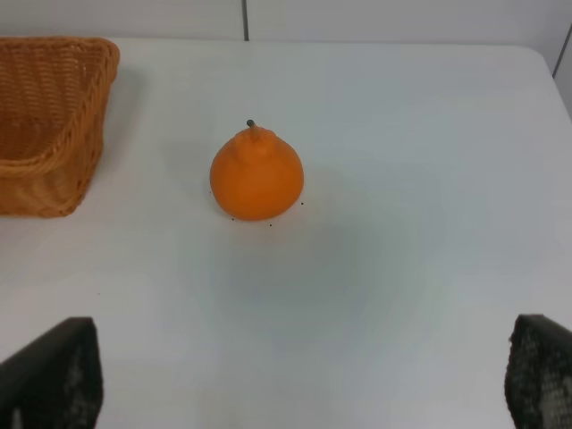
The orange at (256, 174) width?
a) 142 millimetres
b) 81 millimetres
b
How far off is the orange at (256, 174) from whoever took this picture?
a) 454 millimetres
b) 217 millimetres
c) 655 millimetres
d) 314 millimetres
a
